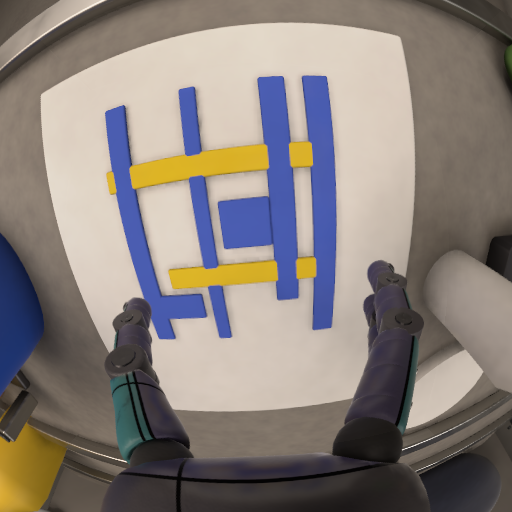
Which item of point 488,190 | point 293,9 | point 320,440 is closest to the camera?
point 293,9

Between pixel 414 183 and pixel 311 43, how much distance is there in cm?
10.9

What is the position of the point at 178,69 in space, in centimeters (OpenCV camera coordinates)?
(-4.5, -10.8, 10.9)

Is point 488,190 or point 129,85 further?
point 488,190

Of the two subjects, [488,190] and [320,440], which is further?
[320,440]

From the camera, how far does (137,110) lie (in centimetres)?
11.7

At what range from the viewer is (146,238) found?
0.484 feet

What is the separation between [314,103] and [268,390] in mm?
228

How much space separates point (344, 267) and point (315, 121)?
0.308 feet

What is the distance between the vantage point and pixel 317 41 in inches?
4.01

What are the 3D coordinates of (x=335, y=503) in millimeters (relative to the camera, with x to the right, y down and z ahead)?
(9, 29, 17)

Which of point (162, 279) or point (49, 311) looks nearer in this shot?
point (162, 279)

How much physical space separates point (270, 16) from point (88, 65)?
0.411 ft

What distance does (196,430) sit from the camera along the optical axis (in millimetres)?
249

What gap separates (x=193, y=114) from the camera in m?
0.118

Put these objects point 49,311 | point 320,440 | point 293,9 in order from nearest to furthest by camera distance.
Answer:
point 293,9
point 49,311
point 320,440

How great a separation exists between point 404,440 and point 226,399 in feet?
1.081

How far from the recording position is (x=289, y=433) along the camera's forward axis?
0.251 metres

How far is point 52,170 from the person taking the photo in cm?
12.7

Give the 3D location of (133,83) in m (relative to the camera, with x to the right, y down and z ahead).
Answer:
(-0.074, -0.105, 0.110)

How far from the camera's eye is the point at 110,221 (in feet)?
0.470

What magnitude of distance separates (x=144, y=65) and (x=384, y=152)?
15.6 centimetres

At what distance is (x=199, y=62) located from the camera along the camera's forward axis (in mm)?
108
